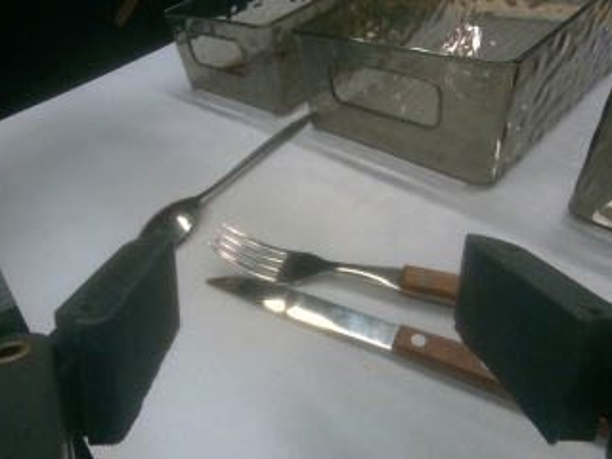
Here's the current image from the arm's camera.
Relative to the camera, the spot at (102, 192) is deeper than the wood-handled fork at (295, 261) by 3.4 inches.
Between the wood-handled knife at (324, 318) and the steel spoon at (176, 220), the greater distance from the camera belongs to the steel spoon.
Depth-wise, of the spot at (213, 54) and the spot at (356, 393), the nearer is the spot at (356, 393).
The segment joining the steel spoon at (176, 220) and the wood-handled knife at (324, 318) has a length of 5.1 inches.
